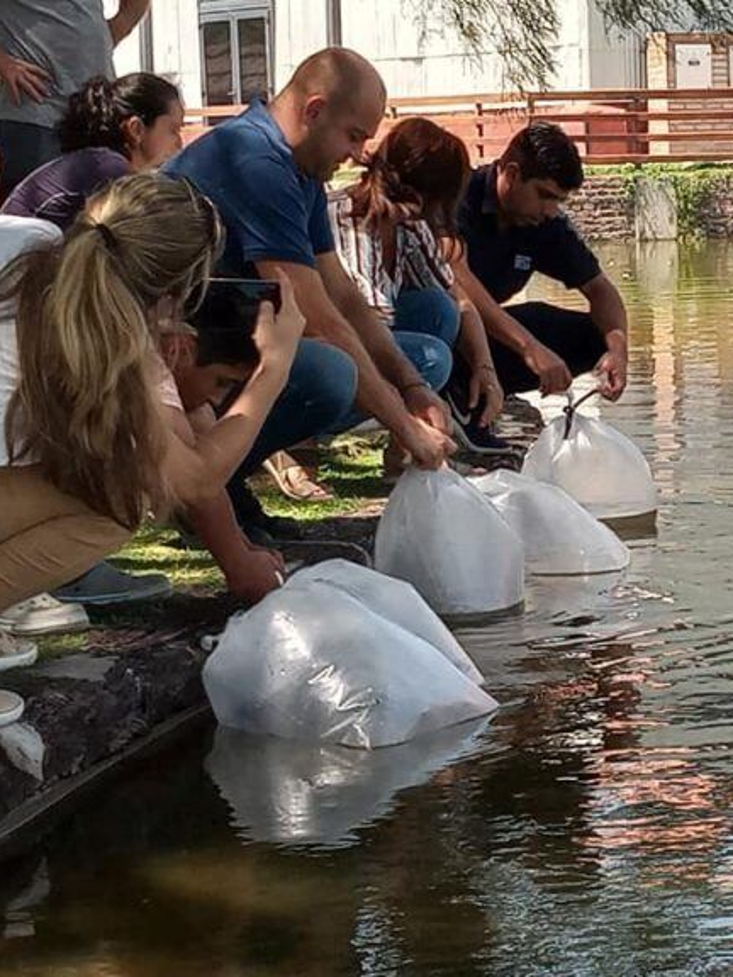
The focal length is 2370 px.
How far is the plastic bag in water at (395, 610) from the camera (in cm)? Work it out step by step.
Edge pixels: (293, 573), (484, 679)
Real span ≈ 43.0 cm
Apparent span = √((484 - 293)² + (679 - 573)²) = 218 px
Distance from the camera = focal length × real span / apparent span = 2370 × 43.0 / 218 = 467.5 cm
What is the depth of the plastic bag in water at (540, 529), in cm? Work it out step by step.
Edge pixels: (477, 476), (598, 574)
Real span ≈ 39.9 cm
Apparent span = √((598 - 477)² + (574 - 476)²) = 156 px
Distance from the camera = focal length × real span / apparent span = 2370 × 39.9 / 156 = 606.2 cm
